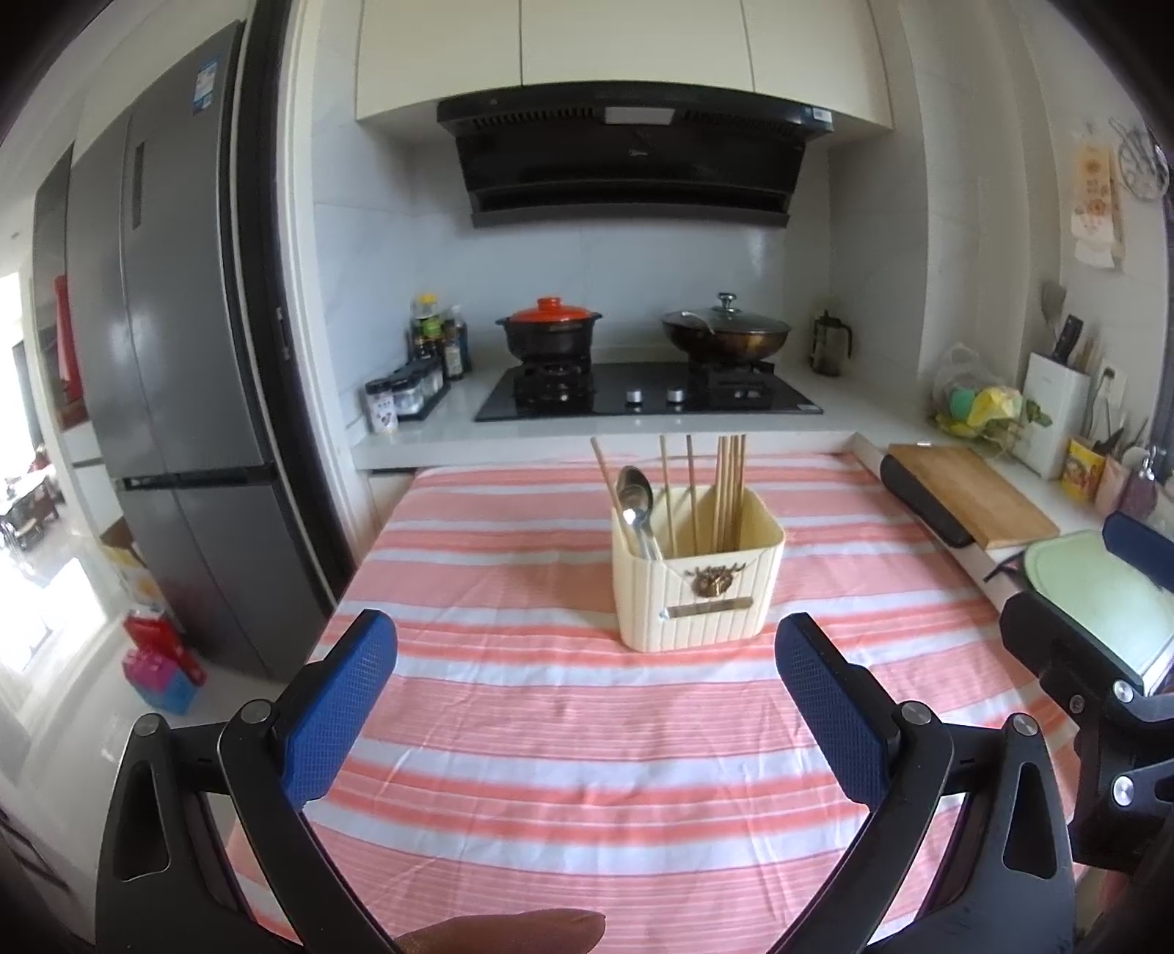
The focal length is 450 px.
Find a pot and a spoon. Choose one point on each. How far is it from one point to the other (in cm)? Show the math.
Pot: pixel (548, 332), depth: about 97.2 cm
Spoon: pixel (633, 488), depth: about 48.2 cm
Gap across the image: about 36.9 cm
Depth gap = 97.2 - 48.2 = 49.0 cm
Total distance = sqrt(gap across the image^2 + depth gap^2) = sqrt(36.9^2 + 49.0^2) = 61.3 cm
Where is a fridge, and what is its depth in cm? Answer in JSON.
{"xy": [213, 561], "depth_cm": 93.7}
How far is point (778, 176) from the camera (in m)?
0.923
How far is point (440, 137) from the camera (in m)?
0.960
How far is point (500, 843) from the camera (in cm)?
27.2
